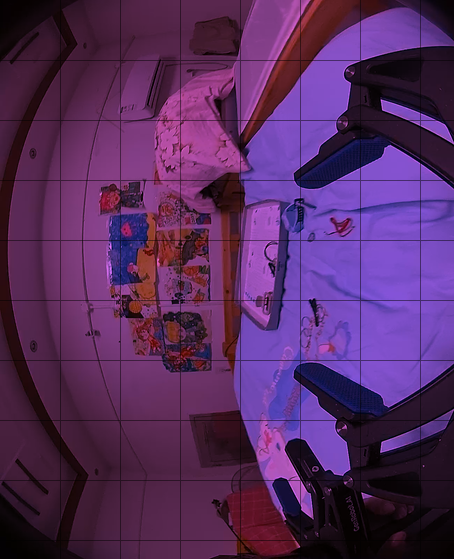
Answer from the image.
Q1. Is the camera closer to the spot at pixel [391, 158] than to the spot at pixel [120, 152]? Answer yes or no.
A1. yes

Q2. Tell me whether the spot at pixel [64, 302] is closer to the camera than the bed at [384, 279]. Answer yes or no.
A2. no

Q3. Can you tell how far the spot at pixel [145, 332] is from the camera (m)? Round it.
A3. 1.5 m

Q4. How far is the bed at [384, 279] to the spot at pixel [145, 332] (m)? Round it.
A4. 1.6 m

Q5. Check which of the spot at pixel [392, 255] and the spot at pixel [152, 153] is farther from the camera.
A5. the spot at pixel [152, 153]

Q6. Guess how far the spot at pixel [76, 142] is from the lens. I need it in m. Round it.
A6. 1.2 m

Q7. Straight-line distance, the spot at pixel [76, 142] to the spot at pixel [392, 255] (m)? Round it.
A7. 2.1 m

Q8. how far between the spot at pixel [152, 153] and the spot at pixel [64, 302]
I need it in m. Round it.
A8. 1.4 m

